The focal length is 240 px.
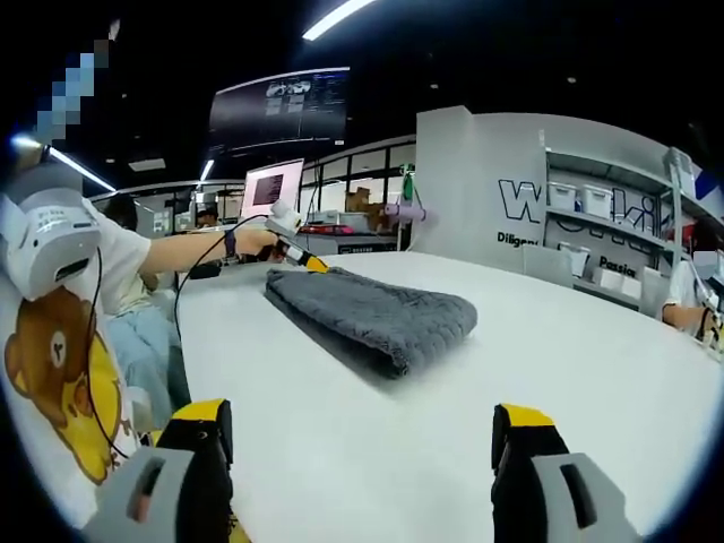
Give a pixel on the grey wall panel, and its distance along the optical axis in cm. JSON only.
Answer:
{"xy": [499, 192], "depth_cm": 214.1}

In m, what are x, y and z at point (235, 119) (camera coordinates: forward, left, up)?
(0.645, 0.494, 0.662)

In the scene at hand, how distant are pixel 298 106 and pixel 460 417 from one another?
3.081ft

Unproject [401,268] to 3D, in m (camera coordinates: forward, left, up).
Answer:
(0.788, -0.125, 0.073)

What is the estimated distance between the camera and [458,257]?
260.4cm

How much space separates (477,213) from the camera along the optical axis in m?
2.356

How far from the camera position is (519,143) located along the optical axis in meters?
1.841

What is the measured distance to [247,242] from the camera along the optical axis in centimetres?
49.2

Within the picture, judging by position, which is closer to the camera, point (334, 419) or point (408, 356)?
point (334, 419)

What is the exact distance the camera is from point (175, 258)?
40.2cm

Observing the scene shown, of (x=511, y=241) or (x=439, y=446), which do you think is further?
(x=511, y=241)

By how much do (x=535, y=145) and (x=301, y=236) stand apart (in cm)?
291.9

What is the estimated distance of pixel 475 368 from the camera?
242 millimetres

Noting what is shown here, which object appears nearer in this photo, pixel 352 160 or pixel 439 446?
pixel 439 446

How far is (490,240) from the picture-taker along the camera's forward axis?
231.5 centimetres

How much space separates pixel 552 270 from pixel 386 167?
333.3 cm

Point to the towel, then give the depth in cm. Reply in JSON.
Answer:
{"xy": [373, 316], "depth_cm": 28.3}

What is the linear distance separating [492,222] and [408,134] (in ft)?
6.800

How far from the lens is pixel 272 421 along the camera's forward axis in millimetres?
157
